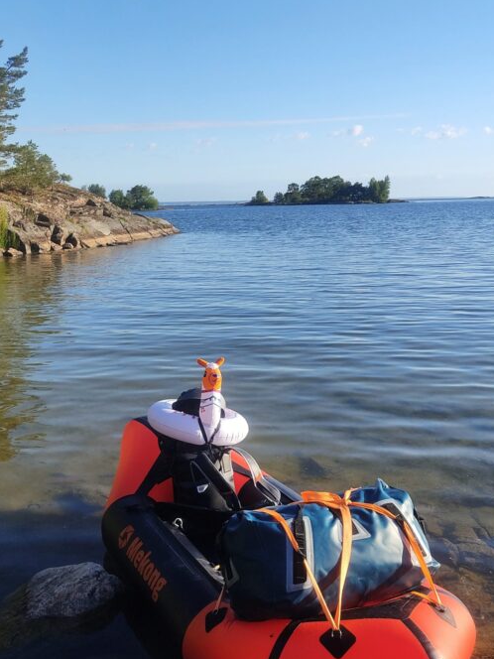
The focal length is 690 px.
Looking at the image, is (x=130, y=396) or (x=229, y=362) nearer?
(x=130, y=396)

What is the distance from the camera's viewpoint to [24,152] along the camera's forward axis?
4442cm

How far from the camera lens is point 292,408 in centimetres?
942

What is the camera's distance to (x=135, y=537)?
16.3 ft

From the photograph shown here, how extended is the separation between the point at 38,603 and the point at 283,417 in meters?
4.74

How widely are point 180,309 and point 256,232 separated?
1581 inches

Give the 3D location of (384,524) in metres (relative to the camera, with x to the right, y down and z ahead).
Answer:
(0.76, 1.08, 4.00)

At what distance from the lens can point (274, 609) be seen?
375 cm

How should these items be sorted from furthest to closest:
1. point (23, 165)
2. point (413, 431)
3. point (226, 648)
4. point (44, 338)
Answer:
point (23, 165) → point (44, 338) → point (413, 431) → point (226, 648)

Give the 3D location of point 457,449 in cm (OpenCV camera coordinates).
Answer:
(233, 131, 794)

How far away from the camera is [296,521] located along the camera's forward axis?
153 inches

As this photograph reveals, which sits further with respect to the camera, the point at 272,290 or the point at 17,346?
the point at 272,290

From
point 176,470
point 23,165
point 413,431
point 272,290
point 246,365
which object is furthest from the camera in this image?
point 23,165

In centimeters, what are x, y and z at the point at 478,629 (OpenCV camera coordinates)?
(151, 195, 478)

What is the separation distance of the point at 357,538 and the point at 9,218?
3706cm

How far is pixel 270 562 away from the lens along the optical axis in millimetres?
3760

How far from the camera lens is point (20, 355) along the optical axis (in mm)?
12768

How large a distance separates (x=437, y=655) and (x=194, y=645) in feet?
4.40

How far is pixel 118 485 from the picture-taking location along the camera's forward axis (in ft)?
18.3

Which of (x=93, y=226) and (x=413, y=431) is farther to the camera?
(x=93, y=226)

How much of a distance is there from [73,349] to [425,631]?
34.5 ft

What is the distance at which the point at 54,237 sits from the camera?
40.1m

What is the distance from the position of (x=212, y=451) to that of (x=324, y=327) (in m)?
9.97
